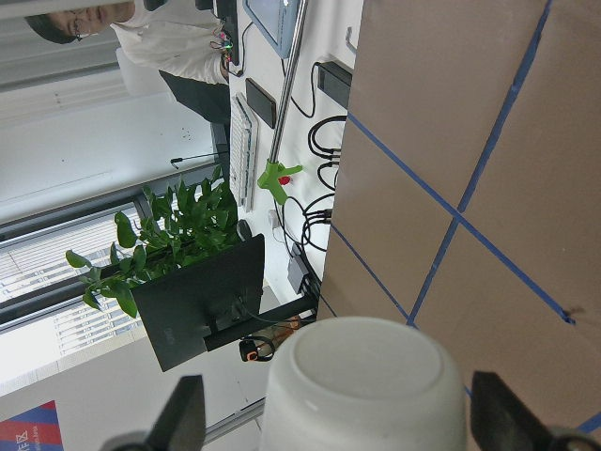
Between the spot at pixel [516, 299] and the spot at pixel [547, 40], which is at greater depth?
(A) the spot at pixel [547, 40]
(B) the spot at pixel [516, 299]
(B) the spot at pixel [516, 299]
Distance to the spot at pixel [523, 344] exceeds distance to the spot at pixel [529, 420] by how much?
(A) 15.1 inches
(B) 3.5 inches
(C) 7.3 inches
(A) 15.1 inches
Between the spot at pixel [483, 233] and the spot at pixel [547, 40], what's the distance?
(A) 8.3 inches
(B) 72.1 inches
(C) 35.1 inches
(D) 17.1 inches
(A) 8.3 inches
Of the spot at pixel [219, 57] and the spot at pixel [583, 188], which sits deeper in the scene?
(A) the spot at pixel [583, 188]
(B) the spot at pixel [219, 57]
(B) the spot at pixel [219, 57]
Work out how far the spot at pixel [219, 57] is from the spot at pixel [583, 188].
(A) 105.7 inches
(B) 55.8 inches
(B) 55.8 inches
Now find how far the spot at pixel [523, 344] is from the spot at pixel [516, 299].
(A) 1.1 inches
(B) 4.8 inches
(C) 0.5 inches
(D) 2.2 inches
(D) 2.2 inches
